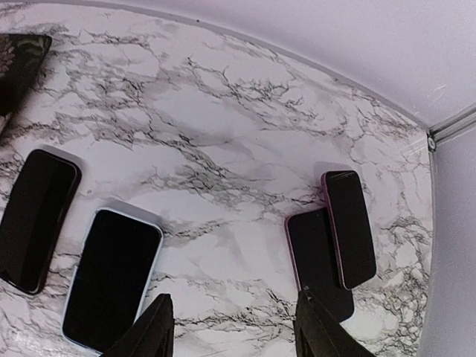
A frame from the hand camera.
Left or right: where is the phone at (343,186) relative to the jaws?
right

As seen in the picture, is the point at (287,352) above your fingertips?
no

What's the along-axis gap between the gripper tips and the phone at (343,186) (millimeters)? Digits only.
202

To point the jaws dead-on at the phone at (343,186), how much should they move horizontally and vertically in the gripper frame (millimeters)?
139 to the right; 54 down

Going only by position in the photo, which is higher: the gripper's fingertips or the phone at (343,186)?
the phone at (343,186)

